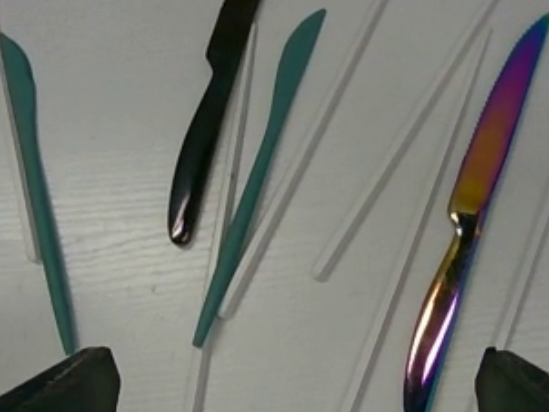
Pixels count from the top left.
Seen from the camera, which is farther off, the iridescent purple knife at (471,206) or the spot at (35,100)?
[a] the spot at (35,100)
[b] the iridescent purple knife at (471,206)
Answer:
a
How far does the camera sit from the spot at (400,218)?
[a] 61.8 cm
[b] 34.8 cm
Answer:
b
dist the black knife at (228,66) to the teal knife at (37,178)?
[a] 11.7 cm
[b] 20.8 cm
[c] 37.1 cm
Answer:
a
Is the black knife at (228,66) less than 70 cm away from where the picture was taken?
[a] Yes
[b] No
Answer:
a
